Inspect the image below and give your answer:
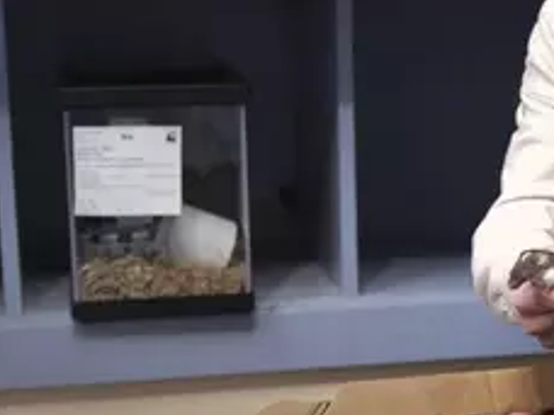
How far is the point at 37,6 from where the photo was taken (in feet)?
5.88

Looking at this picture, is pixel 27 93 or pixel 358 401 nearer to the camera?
pixel 358 401

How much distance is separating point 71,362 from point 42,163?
0.32 metres

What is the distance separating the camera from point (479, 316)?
1647mm

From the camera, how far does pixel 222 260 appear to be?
1612mm

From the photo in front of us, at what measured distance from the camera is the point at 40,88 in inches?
71.2

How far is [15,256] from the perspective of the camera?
1.59m

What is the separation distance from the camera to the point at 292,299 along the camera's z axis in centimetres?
165

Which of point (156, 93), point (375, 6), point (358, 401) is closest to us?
point (358, 401)

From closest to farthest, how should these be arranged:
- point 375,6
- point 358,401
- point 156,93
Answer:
point 358,401 < point 156,93 < point 375,6

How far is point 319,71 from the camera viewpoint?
1.71 meters

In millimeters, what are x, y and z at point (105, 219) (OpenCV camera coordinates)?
(-180, 13, 1600)

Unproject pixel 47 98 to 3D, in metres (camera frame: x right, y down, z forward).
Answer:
(-0.27, -0.13, 1.81)

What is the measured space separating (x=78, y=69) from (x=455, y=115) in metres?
0.46

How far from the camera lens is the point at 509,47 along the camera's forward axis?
1853mm

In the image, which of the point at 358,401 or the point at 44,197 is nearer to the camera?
the point at 358,401

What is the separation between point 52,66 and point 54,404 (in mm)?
420

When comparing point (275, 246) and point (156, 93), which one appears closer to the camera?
point (156, 93)

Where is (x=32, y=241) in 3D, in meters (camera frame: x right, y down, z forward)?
(-0.29, 0.04, 1.83)

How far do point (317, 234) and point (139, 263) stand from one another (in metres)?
0.29

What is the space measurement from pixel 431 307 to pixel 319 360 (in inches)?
5.4

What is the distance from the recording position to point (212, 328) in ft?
5.27

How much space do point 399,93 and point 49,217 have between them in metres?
0.45
